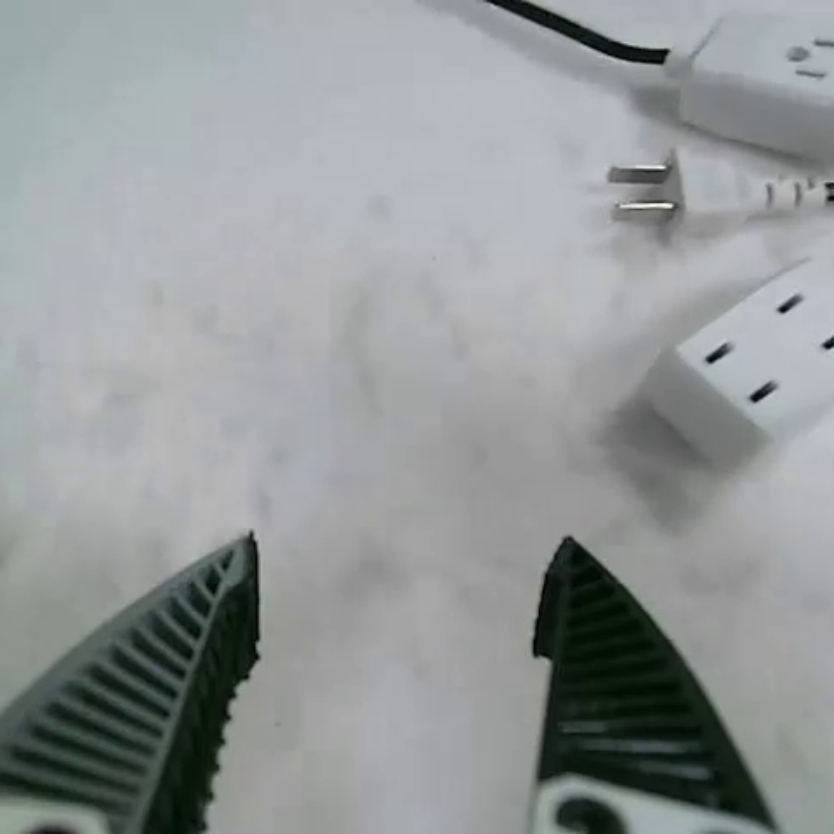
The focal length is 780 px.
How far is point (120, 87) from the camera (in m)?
0.289
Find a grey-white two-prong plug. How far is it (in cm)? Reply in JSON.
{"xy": [697, 191], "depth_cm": 21.4}
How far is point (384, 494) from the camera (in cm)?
19.6
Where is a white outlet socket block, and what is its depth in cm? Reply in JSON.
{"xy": [763, 369], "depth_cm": 17.7}
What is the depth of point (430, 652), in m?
0.176
